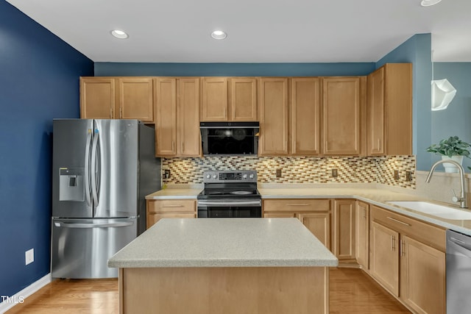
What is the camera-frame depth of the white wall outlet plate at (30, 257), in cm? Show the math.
Opposite edges: (29, 249), (29, 264)
Physical span parallel to the image plane: about 14.6 cm
Span in pixels = 264 - 249 = 15 px
Focal length: about 260 px
Depth = focal length * physical span / span in pixels = 260 * 14.6 / 15 = 253.1 cm
